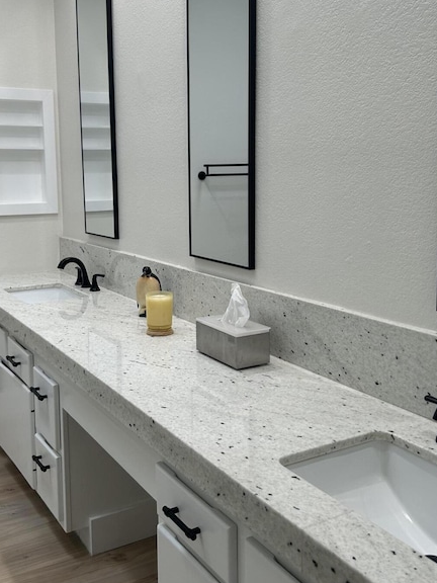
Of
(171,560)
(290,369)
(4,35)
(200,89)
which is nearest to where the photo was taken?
(171,560)

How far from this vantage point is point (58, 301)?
2.86 metres

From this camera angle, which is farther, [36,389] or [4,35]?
[4,35]

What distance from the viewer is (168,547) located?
1367 mm

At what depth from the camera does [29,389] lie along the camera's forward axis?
92.0 inches

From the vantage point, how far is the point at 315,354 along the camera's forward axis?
1681 millimetres

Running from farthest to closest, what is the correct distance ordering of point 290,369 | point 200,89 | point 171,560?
point 200,89 > point 290,369 > point 171,560

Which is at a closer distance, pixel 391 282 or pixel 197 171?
pixel 391 282

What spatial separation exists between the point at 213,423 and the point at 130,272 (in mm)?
1418

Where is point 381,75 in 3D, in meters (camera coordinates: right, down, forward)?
(0.37, -0.48, 1.42)

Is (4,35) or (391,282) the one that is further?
(4,35)

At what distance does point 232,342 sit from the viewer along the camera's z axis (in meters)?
1.71

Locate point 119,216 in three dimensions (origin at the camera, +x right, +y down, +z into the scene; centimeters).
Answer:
(-43, -33, 277)

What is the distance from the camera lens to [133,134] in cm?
259

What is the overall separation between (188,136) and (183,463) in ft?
4.16

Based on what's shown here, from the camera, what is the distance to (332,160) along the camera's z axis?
1588 mm

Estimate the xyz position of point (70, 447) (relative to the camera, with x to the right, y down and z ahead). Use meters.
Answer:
(-0.49, 0.52, 2.16)

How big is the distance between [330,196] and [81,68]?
73.2 inches

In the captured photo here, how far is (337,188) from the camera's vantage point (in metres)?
1.58

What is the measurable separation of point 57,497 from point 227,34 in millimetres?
1633

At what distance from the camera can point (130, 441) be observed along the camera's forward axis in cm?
158

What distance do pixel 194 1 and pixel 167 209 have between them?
74 cm

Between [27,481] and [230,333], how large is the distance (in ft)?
4.48
